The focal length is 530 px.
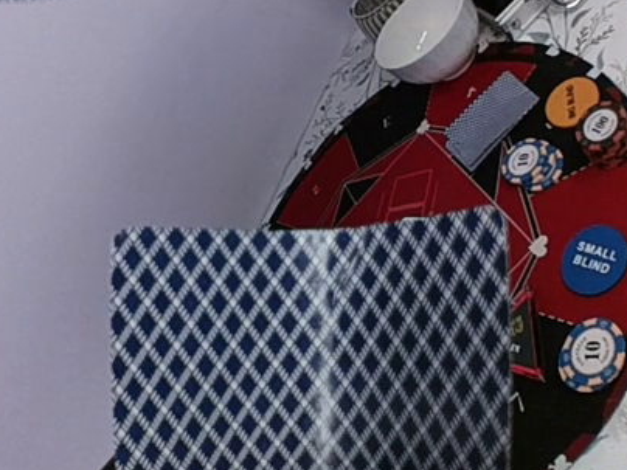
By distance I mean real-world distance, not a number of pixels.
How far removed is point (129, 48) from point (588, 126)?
0.504m

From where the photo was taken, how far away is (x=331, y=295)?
0.241 ft

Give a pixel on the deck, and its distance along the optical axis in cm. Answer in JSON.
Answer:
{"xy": [311, 393], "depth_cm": 7.2}

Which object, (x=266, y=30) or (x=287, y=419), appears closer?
(x=287, y=419)

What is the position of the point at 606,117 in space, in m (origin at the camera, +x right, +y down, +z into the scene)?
(0.201, -0.076, 0.318)

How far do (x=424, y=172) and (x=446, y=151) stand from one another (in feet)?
0.095

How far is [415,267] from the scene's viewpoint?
0.231 ft

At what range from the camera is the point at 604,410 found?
0.869 ft

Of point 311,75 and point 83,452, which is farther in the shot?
point 311,75

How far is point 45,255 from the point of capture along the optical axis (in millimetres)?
542

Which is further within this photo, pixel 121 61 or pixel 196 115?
pixel 196 115

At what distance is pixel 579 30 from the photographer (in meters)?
0.406

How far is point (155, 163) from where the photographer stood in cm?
60.8

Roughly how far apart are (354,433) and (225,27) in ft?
2.153

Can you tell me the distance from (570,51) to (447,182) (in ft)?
0.530

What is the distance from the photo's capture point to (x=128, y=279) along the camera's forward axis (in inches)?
2.77

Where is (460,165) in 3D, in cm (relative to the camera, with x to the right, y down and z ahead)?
(12.9, -6.0, 45.2)

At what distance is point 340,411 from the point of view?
0.233ft
